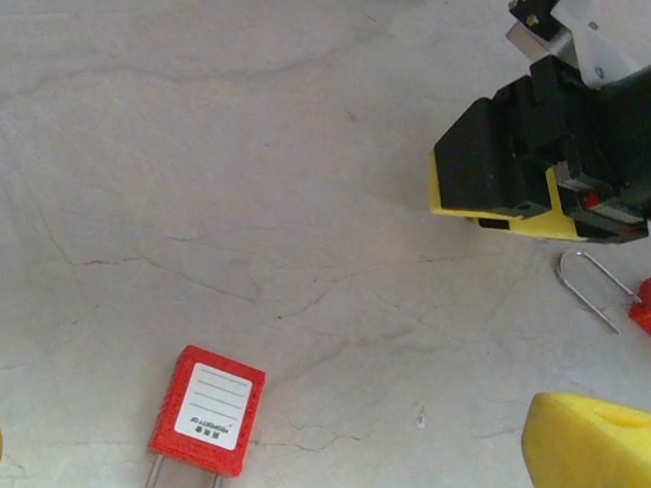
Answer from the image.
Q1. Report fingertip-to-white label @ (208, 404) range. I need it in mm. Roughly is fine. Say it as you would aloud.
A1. one hundred forty-four millimetres

